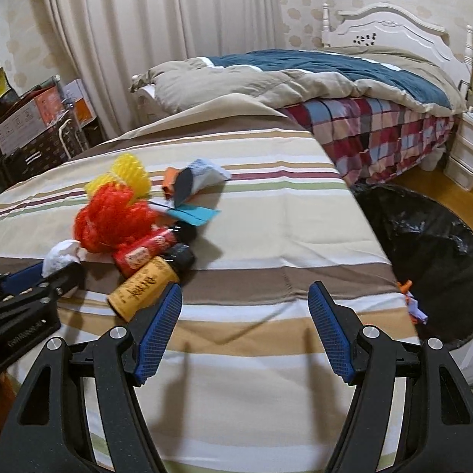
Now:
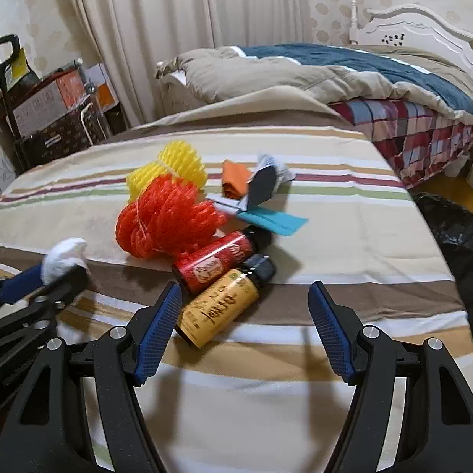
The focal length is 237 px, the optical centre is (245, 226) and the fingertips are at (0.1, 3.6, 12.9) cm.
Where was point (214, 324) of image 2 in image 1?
[138, 300]
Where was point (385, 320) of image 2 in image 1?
[298, 301]
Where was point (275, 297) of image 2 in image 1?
[196, 281]
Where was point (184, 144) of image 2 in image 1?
[131, 156]
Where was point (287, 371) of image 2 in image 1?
[201, 345]
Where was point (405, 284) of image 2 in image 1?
[326, 267]
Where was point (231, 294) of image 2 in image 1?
[151, 275]
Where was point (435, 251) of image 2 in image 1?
[366, 235]
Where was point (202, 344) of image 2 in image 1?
[130, 317]
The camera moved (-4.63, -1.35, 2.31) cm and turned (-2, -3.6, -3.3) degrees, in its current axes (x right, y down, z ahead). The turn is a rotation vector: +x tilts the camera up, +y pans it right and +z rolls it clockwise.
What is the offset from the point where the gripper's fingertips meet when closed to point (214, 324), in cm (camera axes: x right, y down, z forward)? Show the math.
Same point in image 1: (138, 300)
Lens distortion: too large to triangulate
Depth ~ 11.9 cm
Right of the camera ~ -1.7 cm
Down from the camera ~ 5.3 cm
Offset = (right, down, depth) - fingertips = (-1.7, 5.3, 11.9) - (0.1, 3.6, 12.9) = (-1.8, 1.7, -1.0) cm
If I closed now, would that point be between the fingertips? maybe
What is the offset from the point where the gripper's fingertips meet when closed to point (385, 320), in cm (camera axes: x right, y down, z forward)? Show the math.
Same point in image 1: (298, 301)
Lens distortion: too large to triangulate
Depth ~ 12.1 cm
Right of the camera ~ 8.8 cm
Down from the camera ~ 5.9 cm
Offset = (right, down, depth) - fingertips = (8.8, 5.9, 12.1) - (0.1, 3.6, 12.9) = (8.7, 2.3, -0.8) cm
If I closed now, would that point be between the fingertips? no
